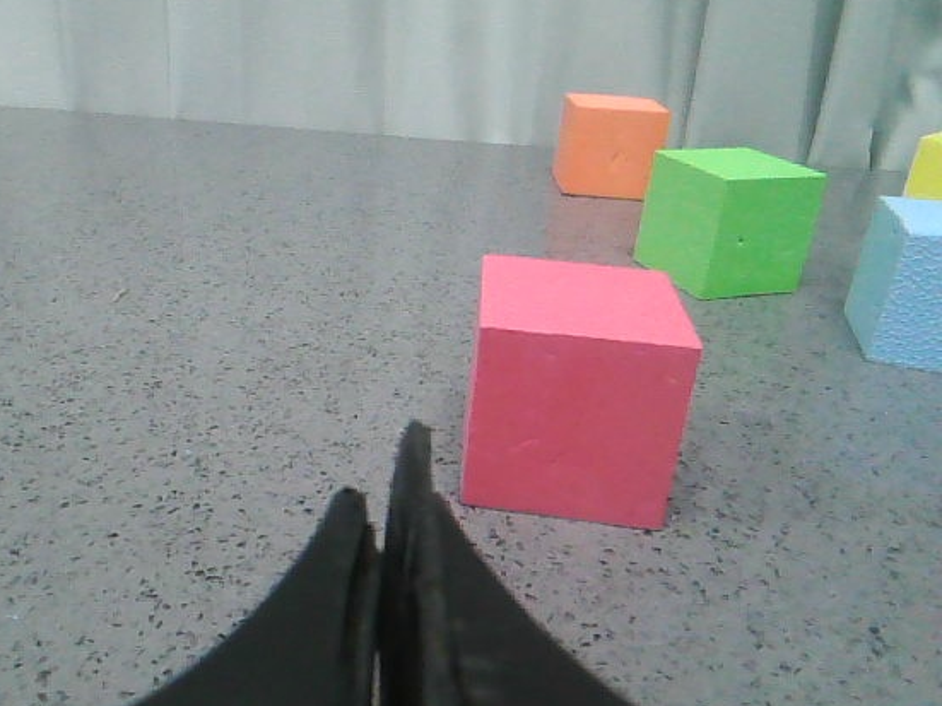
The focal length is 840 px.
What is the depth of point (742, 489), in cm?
27.3
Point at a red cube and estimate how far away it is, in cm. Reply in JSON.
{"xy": [587, 347], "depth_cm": 22.9}
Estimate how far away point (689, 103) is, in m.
0.72
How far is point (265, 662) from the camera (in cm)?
7.4
